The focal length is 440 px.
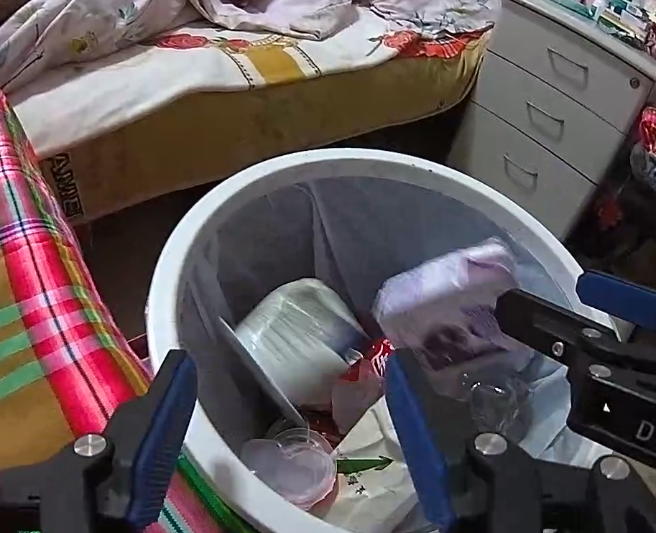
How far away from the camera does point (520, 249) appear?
263 mm

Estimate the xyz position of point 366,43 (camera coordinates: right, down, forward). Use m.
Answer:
(0.082, -0.433, 0.782)

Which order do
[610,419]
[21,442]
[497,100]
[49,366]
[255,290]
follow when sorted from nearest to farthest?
[610,419], [21,442], [49,366], [255,290], [497,100]

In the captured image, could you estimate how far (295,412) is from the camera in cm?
23.2

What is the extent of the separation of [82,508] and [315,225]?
24.1cm

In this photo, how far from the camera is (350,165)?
0.882ft

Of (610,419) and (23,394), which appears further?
(23,394)

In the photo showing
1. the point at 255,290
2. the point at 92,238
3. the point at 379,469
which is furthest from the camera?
the point at 92,238

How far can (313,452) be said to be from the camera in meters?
0.209

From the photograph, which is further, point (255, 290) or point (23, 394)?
point (255, 290)

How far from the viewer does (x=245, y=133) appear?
0.645 m

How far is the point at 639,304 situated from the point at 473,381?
93 mm

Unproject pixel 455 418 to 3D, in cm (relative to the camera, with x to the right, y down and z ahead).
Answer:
(2.7, 3.2, 8.7)

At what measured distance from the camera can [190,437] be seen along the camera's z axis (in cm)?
13.6

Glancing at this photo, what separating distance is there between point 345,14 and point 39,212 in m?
0.827

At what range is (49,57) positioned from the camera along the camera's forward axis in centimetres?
47.8

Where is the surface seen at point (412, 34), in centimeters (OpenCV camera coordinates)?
(18.1, -47.2, 80.7)

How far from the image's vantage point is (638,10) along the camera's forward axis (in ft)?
2.293

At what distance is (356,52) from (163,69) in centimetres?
36.4

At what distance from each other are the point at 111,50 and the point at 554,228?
991 millimetres

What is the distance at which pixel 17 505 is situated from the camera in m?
0.055

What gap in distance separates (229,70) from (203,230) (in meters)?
0.483

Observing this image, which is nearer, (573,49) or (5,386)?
(5,386)
